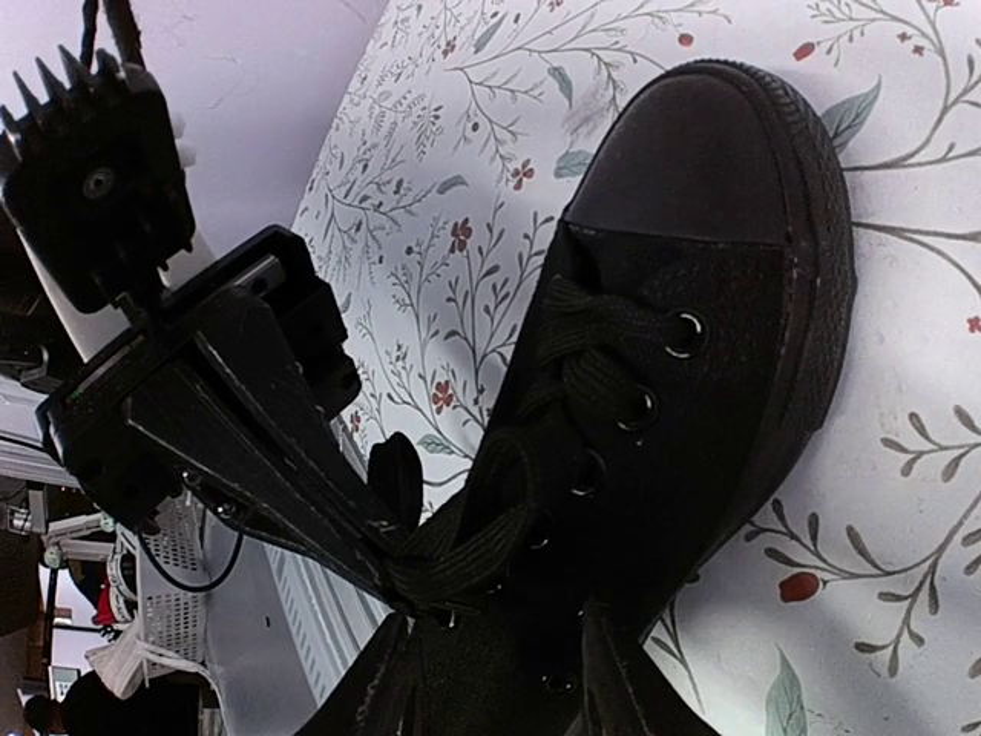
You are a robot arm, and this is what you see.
Give me the side offset to the floral cloth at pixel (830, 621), measured from the fingertips. Answer in cm. A rough figure will do. Reply in plain English.

8 cm to the right to line up with the floral cloth.

If the hand keeps moving straight where it points, how far until the fingertips are level with the shoe, in cm? A rough figure will do. Tell me briefly.

Looks like 2 cm.

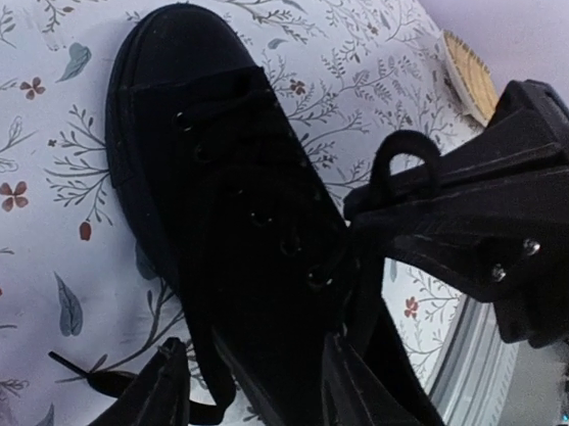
If the hand keeps moving straight where it points, how far until the fingertips are level with the black shoe at pixel (235, 221), in cm? A rough figure will do. Tell me briefly.

Looks like 5 cm.

